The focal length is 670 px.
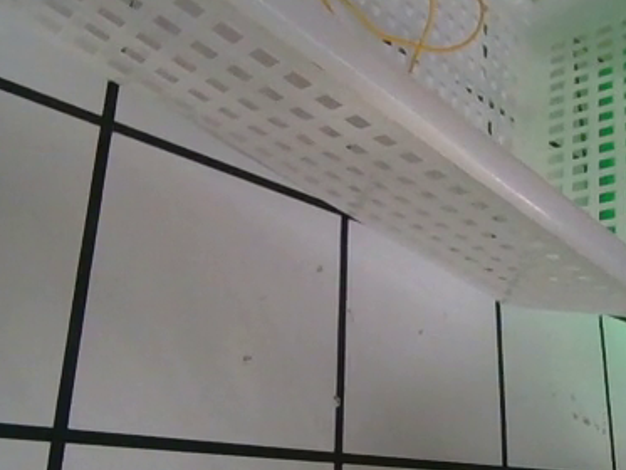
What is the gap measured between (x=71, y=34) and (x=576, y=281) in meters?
0.193

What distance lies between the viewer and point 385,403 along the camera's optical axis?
0.861ft

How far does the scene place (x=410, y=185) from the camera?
8.59 inches

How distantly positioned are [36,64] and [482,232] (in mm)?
155

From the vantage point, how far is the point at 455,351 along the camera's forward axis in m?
0.297

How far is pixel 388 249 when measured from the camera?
29.0cm

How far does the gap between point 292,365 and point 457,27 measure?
221mm

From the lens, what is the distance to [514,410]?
31.0cm

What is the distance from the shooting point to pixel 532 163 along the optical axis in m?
0.364

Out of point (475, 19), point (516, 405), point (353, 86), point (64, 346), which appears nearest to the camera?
point (353, 86)

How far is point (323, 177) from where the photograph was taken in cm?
23.9

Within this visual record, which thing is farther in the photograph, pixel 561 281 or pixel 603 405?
pixel 603 405

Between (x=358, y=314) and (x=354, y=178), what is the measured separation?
2.52 inches

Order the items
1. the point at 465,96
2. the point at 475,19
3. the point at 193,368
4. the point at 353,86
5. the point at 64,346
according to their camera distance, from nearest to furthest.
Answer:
the point at 353,86 → the point at 64,346 → the point at 193,368 → the point at 465,96 → the point at 475,19

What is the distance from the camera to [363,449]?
24.8cm

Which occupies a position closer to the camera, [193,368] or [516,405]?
[193,368]

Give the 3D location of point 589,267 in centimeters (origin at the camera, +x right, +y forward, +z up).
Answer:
(9.9, 22.9, -1.1)

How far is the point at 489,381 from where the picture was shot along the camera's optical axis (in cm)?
30.5

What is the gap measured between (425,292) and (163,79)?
0.479ft

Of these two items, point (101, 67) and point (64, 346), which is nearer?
point (64, 346)

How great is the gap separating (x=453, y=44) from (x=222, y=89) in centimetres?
19.8

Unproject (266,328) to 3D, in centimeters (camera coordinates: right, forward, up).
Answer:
(-1.7, 23.9, -3.4)

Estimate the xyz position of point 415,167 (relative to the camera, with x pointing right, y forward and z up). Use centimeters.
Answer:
(3.1, 20.1, 2.0)
